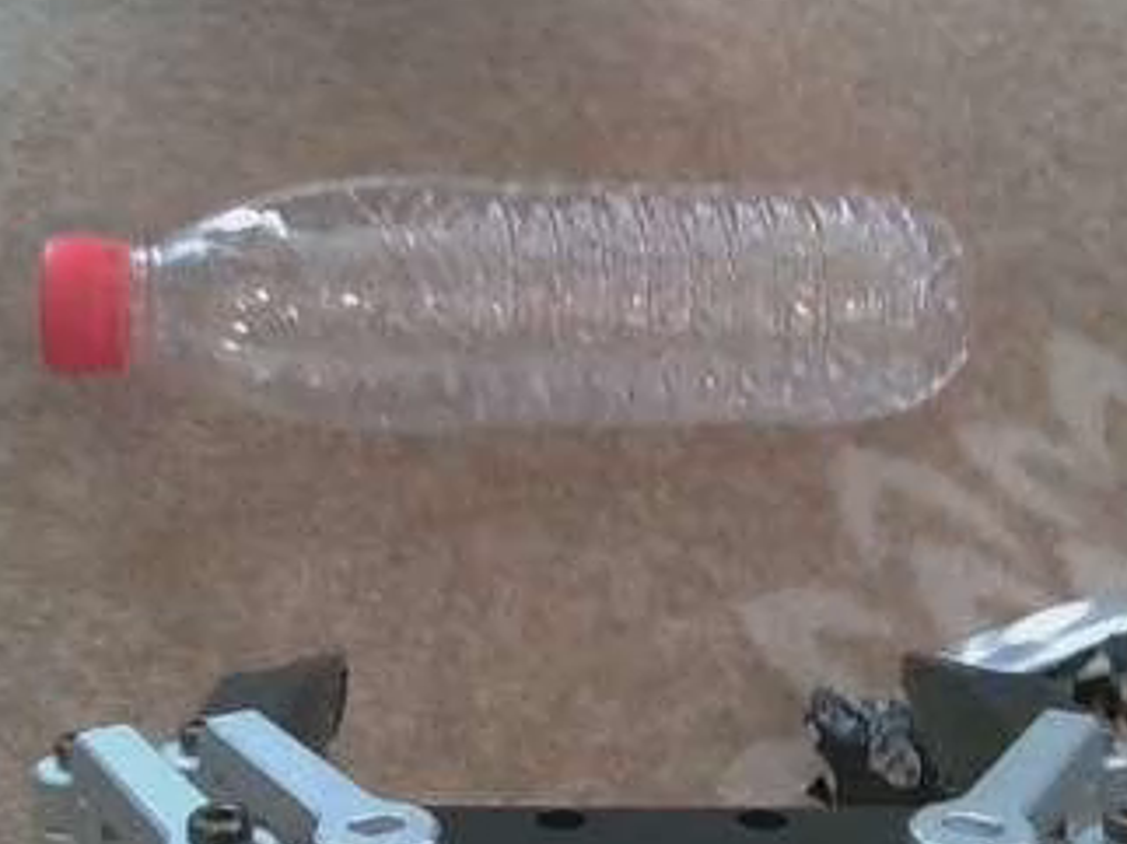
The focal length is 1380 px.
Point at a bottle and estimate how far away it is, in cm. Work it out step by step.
Pixel: (509, 302)
Endpoints: (40, 304), (964, 304)
Span in pixels = 964 - 40 = 924 px
Actual span ≈ 22.4 cm
Distance from the camera = focal length × actual span / span in pixels = 1380 × 22.4 / 924 = 33.5 cm
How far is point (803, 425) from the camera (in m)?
0.38
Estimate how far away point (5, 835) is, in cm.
27.0
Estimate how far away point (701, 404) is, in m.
0.35
